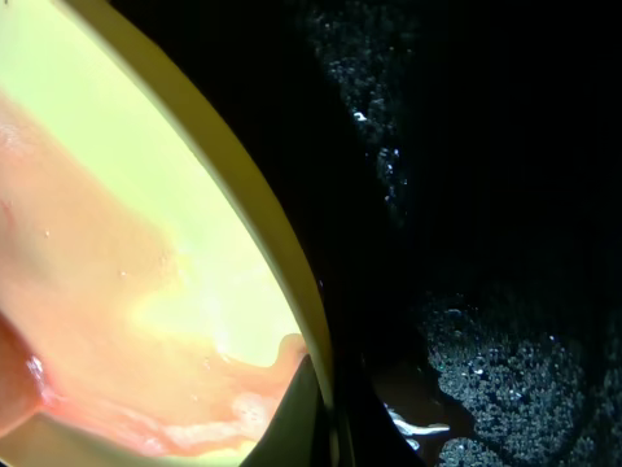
Operator: does point <249, 149> sit closer to the lens than point <252, 389> does
Robot: Yes.
Operator: Quick check: how far is point <239, 427> from point <252, 389> in millimeters? A rough figure will do.
Robot: ~20 mm.
Operator: How far is point <239, 427> from me, looking through this camera in millimeters? A rough figure will do.
Robot: ~125 mm.
